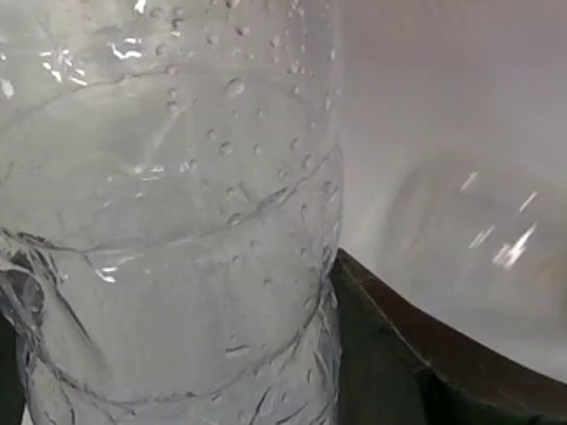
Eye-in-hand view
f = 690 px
**How far does the spot at pixel (438,413) lie from the point of view of this shot? I need it in cm.**
Along the camera's viewing axis, the spot at pixel (438,413) is 7.5 cm out.

**The spot at pixel (335,146): more than 50 cm from the lens or not? Return a boolean.**
False

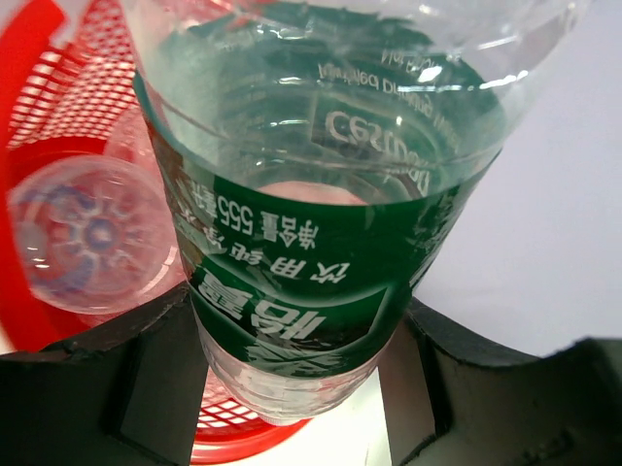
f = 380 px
**How far does the spot at pixel (150,254) lie from the point of view of this shot? I need it in cm.**
Along the camera's viewing axis, the spot at pixel (150,254) is 17.5 cm out.

**The spot at pixel (86,211): more than 10 cm from the lens or not? Return a boolean.**
True

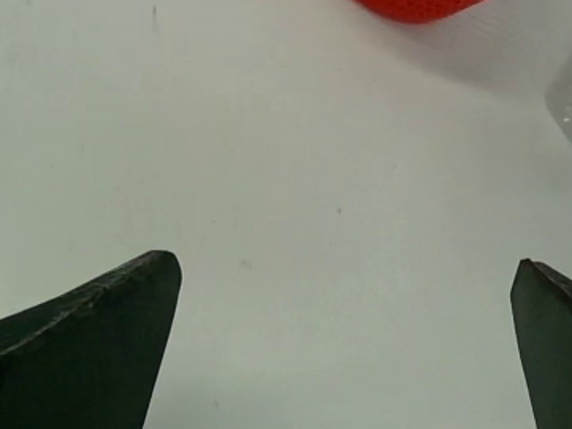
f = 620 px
**How far does the spot at pixel (183,136) lie from the point of view of this shot? I need it in cm.**
Along the camera's viewing axis, the spot at pixel (183,136) is 36.1 cm out.

**The spot at pixel (216,176): more than 60 cm from the lens or not? Return a boolean.**
False

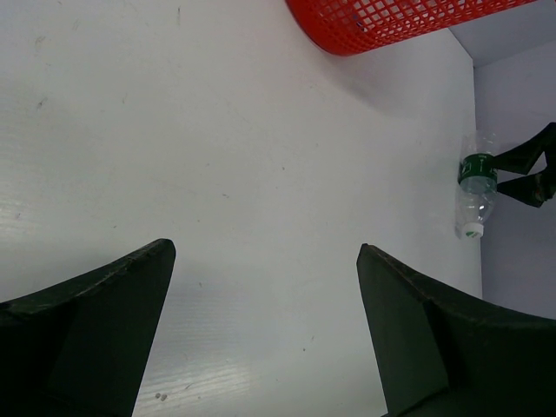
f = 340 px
**How far does the spot at pixel (207,268) lie from the point of view of this shot? I need it in cm.**
Along the camera's viewing axis, the spot at pixel (207,268) is 27.7 cm out.

**The spot at pixel (371,307): more than 5.7 cm from the lens or not? Return a boolean.**
True

